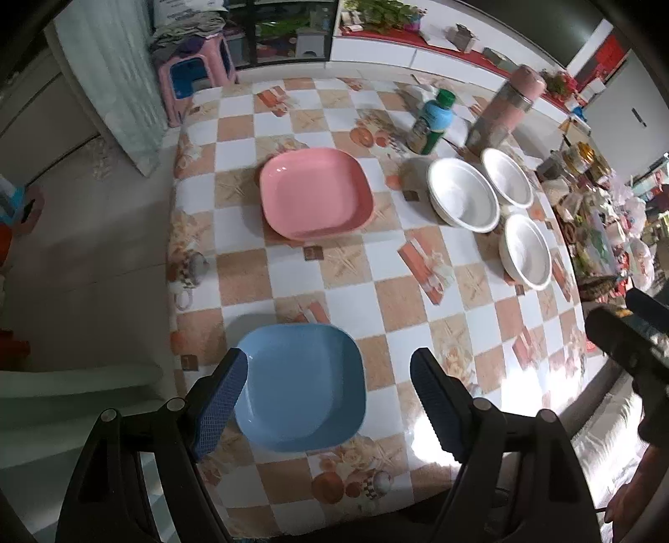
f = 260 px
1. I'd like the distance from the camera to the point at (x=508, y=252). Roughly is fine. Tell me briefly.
The depth is 30 centimeters.
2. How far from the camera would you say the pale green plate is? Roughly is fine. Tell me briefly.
This photo doesn't show any pale green plate.
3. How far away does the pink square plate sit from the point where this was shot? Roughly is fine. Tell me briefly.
Approximately 33 centimeters.
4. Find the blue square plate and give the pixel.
(x=300, y=389)
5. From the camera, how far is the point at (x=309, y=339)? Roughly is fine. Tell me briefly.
27 centimeters.
